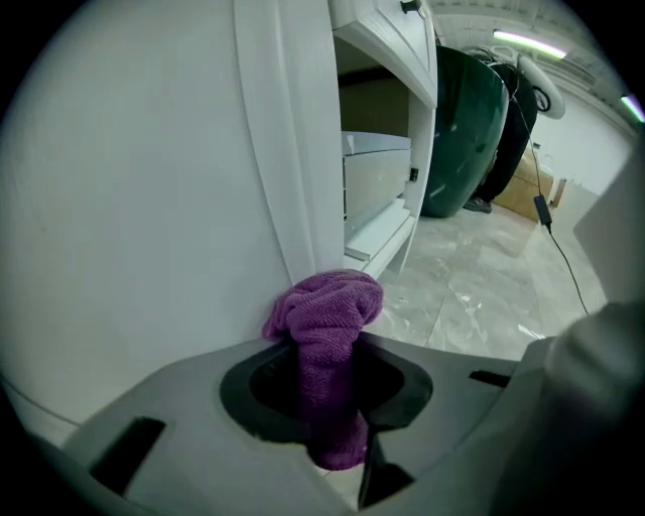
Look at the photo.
Operator: please estimate depth for the cloth at (328, 312)
Robot: Approximately 0.082 meters.
Operator: distance from camera to the point at (352, 254)?
Robot: Approximately 0.219 meters.
Operator: Would the point at (301, 236) be farther from the viewpoint than the point at (403, 169)?
Robot: No.
Operator: depth of the point at (347, 137)
Robot: Approximately 0.112 meters.
